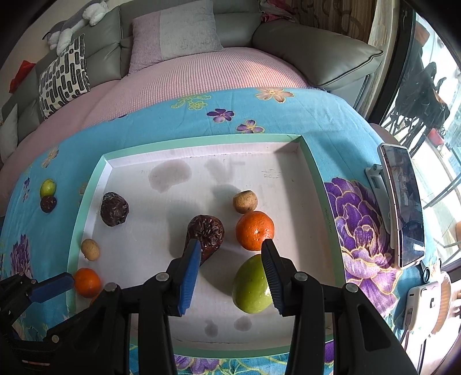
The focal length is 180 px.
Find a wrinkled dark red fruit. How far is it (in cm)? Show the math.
Position in the image: (205, 228)
Edge pixels: (189, 222), (217, 249)
Size in pixels = √((217 - 189)² + (249 - 222)²) = 39 px
True size ≈ 3.4 cm
Distance from the camera = focal length · true size / size in pixels = 180 · 3.4 / 39 = 15.7 cm
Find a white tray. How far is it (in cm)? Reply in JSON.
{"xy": [168, 183], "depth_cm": 21.3}
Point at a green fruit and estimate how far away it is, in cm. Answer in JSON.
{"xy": [252, 297], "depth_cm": 11.9}
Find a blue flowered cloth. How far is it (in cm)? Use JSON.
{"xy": [341, 141], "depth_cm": 23.8}
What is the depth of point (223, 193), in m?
0.201
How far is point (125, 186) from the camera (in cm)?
21.6
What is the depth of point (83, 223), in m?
0.173
